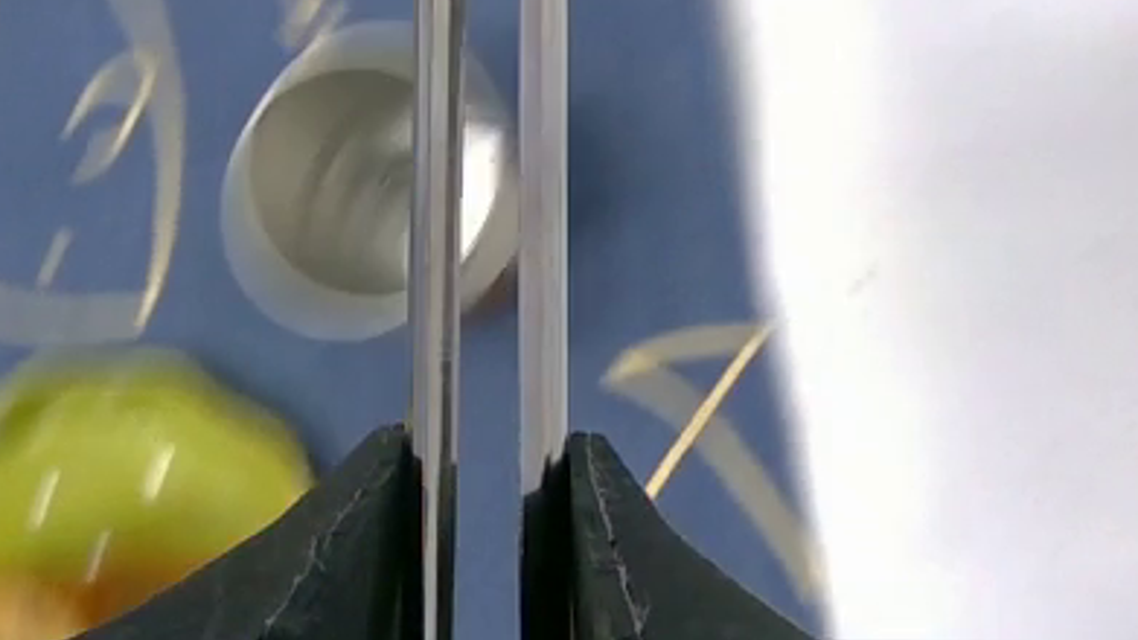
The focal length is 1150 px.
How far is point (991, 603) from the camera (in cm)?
33.7
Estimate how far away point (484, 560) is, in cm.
37.0
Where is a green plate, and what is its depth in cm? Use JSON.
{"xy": [94, 458], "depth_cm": 40.6}
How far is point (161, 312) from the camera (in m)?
0.410
